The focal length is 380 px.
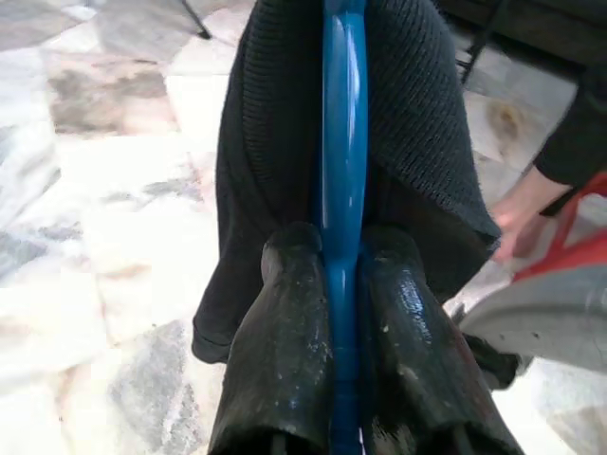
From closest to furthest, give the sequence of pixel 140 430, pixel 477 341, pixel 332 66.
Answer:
pixel 332 66 → pixel 477 341 → pixel 140 430

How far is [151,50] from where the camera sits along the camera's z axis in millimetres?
1058

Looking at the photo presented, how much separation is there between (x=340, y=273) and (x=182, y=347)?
742 millimetres

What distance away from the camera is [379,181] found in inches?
3.77

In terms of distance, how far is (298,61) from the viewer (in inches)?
3.49

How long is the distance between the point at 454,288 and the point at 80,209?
909mm

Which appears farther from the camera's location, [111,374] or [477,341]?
[111,374]

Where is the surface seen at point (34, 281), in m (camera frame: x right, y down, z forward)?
(-0.546, 0.100, 0.774)

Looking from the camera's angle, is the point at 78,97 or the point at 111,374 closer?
the point at 111,374

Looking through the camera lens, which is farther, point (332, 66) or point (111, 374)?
point (111, 374)

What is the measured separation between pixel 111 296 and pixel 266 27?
0.811 metres

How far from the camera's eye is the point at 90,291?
777 mm

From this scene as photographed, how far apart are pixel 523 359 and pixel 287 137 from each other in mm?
436

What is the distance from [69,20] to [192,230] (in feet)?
2.512

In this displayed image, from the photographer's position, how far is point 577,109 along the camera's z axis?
0.563 m

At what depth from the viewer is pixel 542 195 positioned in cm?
66.5

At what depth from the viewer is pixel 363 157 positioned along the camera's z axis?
0.079 metres

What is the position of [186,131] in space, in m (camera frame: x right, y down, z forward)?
(-0.294, -0.257, 0.967)

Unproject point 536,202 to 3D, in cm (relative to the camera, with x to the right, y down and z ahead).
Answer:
(42.4, -5.3, 67.9)

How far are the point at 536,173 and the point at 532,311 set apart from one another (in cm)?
39.0

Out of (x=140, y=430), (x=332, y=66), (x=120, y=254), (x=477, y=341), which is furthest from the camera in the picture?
(x=120, y=254)

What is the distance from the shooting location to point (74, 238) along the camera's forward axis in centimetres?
82.3

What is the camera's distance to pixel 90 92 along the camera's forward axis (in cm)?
97.8
